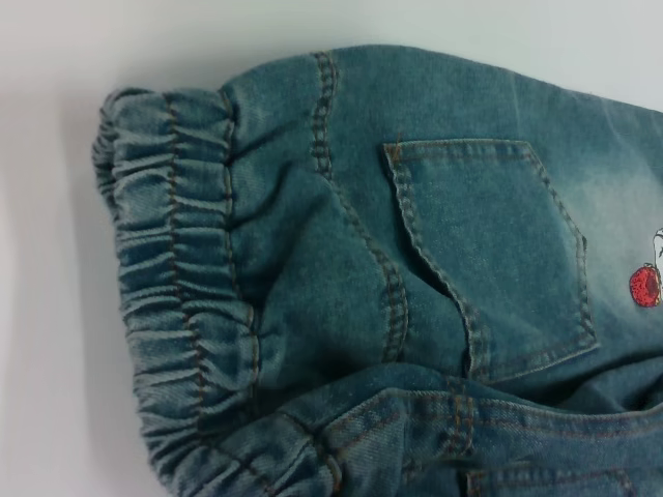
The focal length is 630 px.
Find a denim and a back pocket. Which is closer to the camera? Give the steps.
Denim: pixel (383, 245), depth ≈ 24.8 cm
Back pocket: pixel (495, 237), depth ≈ 29.7 cm
Compare the depths: 24.8 < 29.7
Answer: denim
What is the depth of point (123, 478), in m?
0.183
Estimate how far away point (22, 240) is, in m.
0.184
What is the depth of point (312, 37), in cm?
27.1
